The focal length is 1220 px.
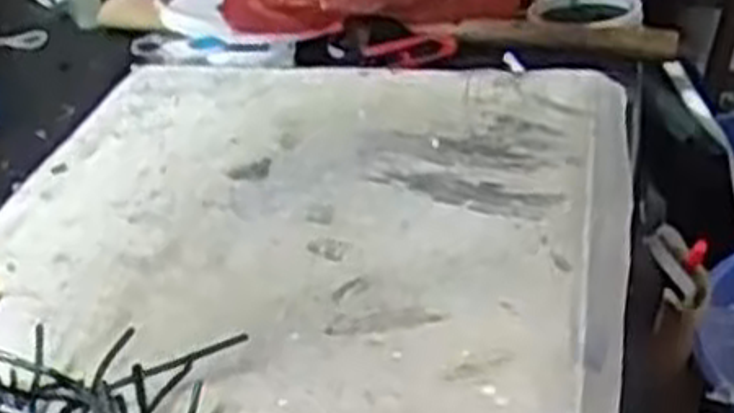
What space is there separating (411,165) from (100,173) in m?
0.168

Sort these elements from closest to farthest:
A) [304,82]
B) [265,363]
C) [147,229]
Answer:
[265,363], [147,229], [304,82]

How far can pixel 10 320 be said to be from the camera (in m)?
0.541

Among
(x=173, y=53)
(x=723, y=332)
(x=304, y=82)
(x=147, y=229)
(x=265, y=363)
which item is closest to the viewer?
(x=265, y=363)

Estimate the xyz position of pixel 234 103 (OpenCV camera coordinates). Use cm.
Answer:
(-8.0, -6.3, 75.5)

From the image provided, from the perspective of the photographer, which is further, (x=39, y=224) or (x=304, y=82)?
(x=304, y=82)

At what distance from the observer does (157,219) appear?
2.041 feet

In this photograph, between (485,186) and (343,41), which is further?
(343,41)

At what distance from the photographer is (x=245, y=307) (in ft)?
1.792

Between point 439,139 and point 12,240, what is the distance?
8.98 inches

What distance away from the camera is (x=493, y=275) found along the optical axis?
0.552 metres

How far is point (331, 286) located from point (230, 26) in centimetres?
40.5

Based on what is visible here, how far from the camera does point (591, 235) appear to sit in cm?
57.2

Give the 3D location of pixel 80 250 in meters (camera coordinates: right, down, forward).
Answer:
(-0.136, 0.021, 0.597)

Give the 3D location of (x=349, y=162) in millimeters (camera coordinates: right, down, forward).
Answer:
(-9, -24, 666)

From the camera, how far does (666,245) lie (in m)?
0.690

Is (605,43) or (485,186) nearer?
(485,186)

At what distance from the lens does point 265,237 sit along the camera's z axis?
1.969 ft

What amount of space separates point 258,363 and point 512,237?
147 millimetres

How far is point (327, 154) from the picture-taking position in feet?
2.213

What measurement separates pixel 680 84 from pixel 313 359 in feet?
1.500

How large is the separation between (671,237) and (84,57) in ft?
1.539

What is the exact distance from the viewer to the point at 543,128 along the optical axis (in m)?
0.684
